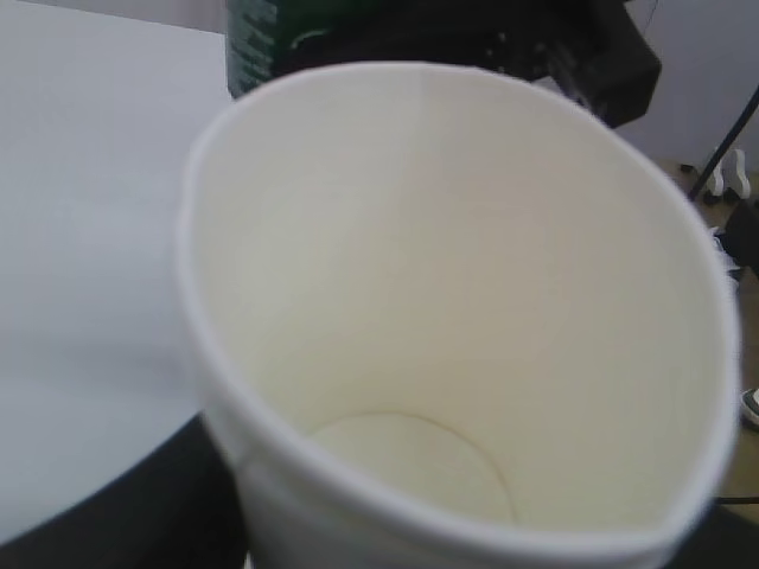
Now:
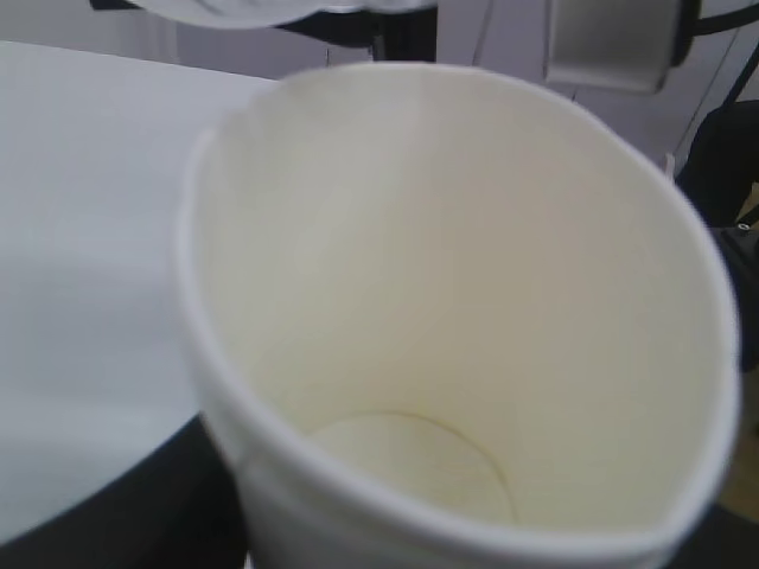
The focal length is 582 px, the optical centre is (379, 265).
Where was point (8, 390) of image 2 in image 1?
[117, 303]
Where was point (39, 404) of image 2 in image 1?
[143, 315]
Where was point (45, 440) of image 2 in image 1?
[149, 343]
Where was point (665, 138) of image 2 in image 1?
[716, 129]
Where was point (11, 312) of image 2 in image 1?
[114, 243]
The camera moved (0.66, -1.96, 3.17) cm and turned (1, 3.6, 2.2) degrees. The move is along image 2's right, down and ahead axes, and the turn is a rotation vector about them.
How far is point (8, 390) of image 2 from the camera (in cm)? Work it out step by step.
Match in image 1: (117, 303)
Lens distortion: small
Corrected for the turn = (117, 303) rotated by (-1, -3.6, -2.2) degrees = (73, 326)
Shift in x = 73 − 8 = 65 px
Pixels from centre = 73 − 379 = -306 px
Depth = (focal length × move right − pixels from centre × move ahead) ÷ shift = (582 × 0.66 − (-306) × 3.17) ÷ 65 = (384.12 − (-970.02)) ÷ 65 = 1354.14 ÷ 65 = 20.8 cm
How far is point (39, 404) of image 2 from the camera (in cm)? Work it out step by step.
Match in image 1: (143, 315)
Lens distortion: small
Corrected for the turn = (143, 315) rotated by (-1, -3.6, -2.2) degrees = (101, 337)
Shift in y = 337 − 404 = -67 px
Pixels from centre = 337 − 265 = 72 px
Depth = (focal length × move down − pixels from centre × move ahead) ÷ shift = (582 × (-1.96) − 72 × 3.17) ÷ (-67) = (-1140.72 − 228.24) ÷ (-67) = -1368.96 ÷ (-67) = 20.4 cm
